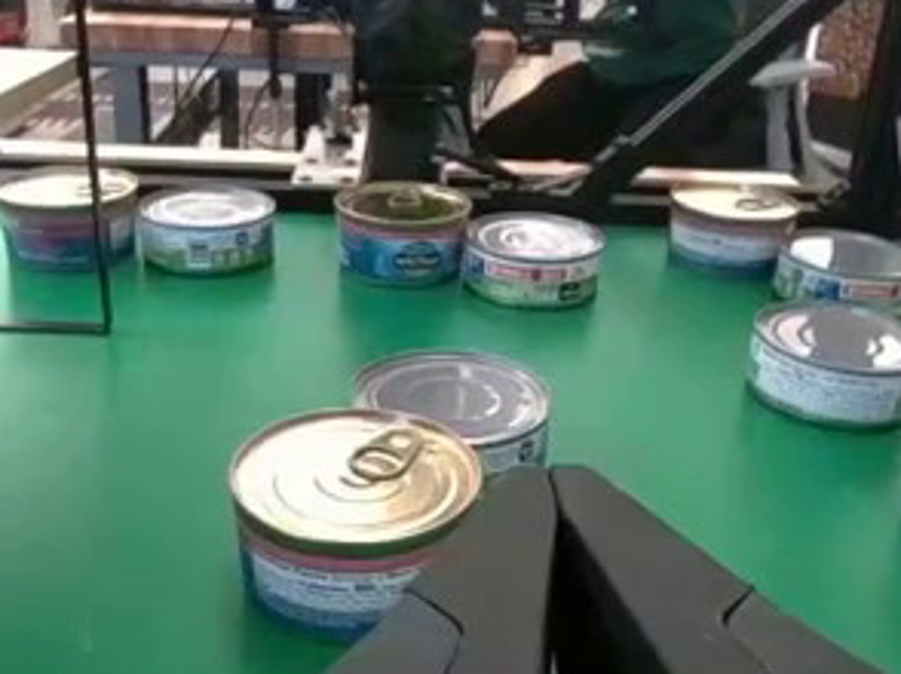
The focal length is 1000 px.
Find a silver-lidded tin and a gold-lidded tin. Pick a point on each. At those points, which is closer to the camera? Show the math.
Silver-lidded tin: at (838, 363), depth: about 45.5 cm
Gold-lidded tin: at (402, 215), depth: about 64.0 cm
Compare the depths: 45.5 < 64.0
Answer: silver-lidded tin
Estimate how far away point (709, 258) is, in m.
0.683
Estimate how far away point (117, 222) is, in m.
0.611
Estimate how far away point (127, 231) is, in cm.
62.2
